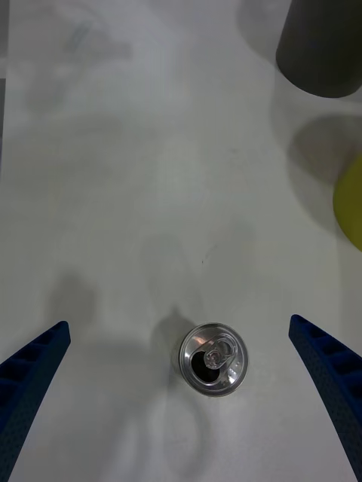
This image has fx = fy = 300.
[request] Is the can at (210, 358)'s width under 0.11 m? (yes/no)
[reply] yes
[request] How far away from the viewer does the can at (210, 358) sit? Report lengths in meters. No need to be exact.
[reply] roughly 0.22 m
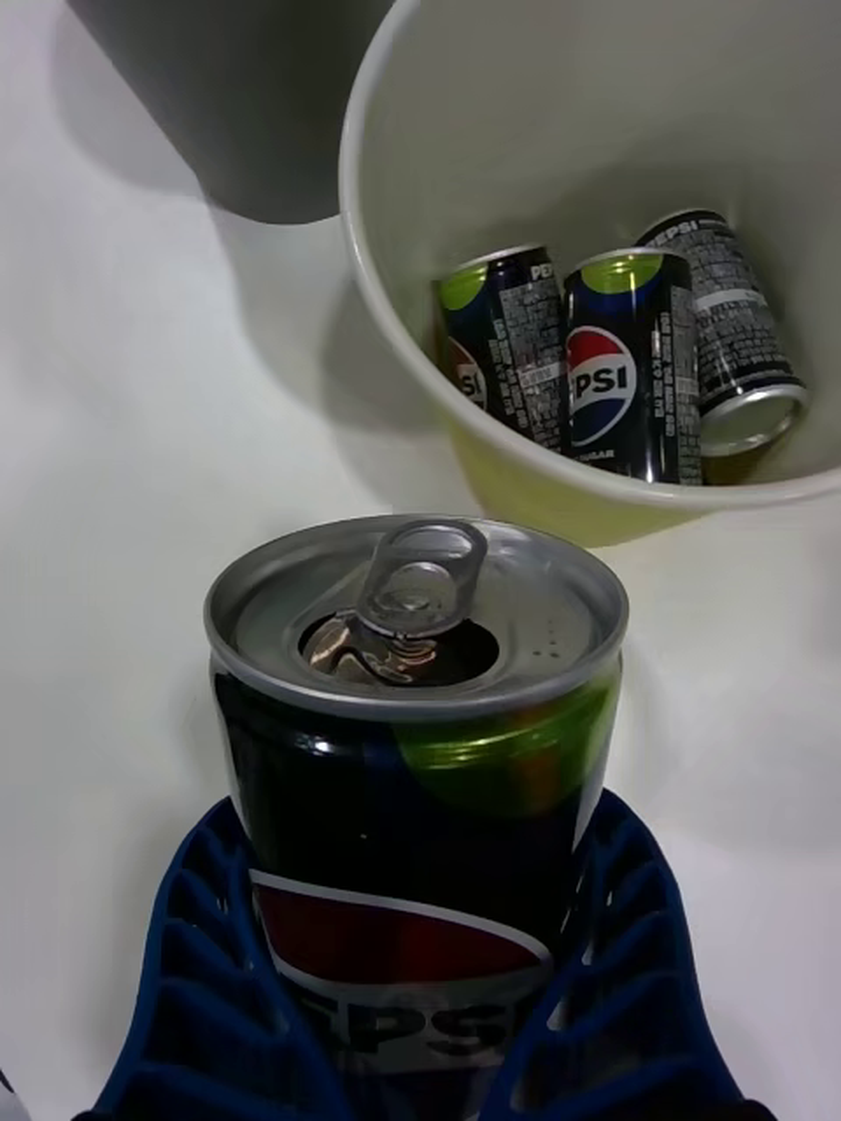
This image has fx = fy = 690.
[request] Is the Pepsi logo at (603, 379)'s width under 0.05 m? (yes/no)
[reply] yes
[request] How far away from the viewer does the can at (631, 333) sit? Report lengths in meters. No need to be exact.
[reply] roughly 0.27 m
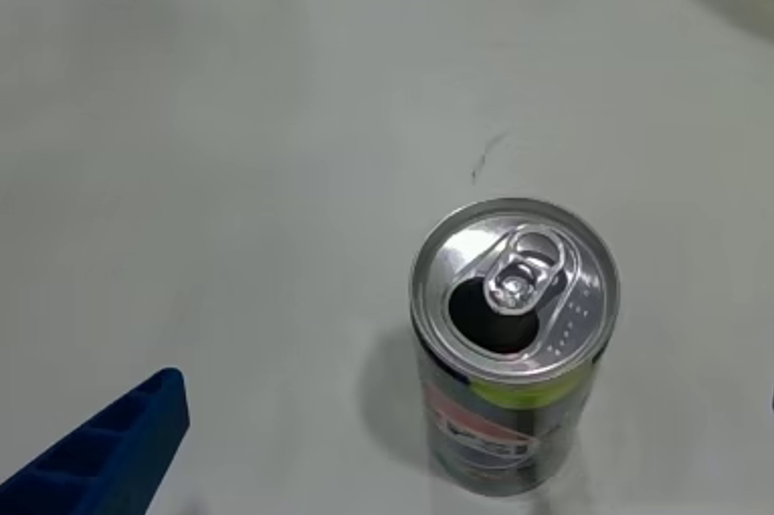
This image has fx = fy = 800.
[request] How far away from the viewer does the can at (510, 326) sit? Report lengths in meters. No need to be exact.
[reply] roughly 0.19 m
